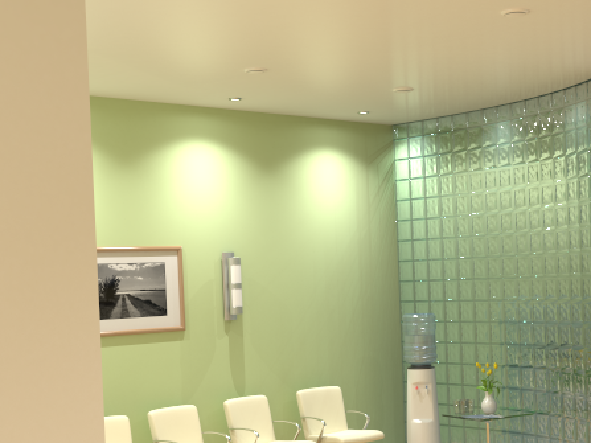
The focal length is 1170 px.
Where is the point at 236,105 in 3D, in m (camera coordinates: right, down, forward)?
(-0.49, -0.97, 10.03)

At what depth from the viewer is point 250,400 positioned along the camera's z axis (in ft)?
32.8

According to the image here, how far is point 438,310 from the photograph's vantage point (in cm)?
1119

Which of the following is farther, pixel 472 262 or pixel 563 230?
pixel 472 262

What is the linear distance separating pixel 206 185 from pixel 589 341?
3.44 meters

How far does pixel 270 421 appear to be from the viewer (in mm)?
10063

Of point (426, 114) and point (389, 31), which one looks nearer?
point (389, 31)

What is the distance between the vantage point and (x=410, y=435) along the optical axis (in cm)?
1044

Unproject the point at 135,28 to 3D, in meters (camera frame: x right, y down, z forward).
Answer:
(-0.91, -1.10, 6.94)

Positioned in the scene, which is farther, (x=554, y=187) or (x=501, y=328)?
(x=501, y=328)

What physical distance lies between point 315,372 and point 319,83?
296cm

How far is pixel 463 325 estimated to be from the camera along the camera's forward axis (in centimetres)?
1092

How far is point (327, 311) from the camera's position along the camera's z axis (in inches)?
429

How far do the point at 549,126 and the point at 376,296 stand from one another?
99.6 inches

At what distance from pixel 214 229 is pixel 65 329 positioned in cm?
578

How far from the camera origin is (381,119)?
11225 millimetres

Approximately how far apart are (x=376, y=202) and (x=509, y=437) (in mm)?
2630

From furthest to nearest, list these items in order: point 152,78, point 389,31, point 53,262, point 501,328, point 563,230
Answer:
point 501,328 > point 563,230 > point 152,78 > point 389,31 > point 53,262

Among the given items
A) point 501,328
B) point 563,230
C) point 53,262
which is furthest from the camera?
point 501,328

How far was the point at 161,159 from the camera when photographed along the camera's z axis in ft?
32.0

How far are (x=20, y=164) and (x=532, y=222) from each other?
6.64m

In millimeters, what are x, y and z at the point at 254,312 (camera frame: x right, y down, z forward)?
(-355, 801, 10299)

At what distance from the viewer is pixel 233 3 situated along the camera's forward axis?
6.38m
